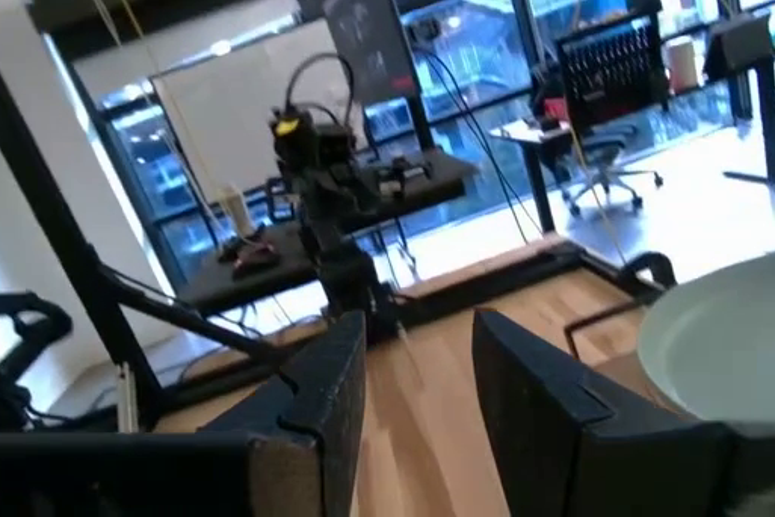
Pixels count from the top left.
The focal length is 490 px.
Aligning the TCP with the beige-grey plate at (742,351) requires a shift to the right.
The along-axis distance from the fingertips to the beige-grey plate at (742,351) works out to 0.155 m.
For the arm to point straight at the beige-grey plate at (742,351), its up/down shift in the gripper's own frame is 0.106 m down.
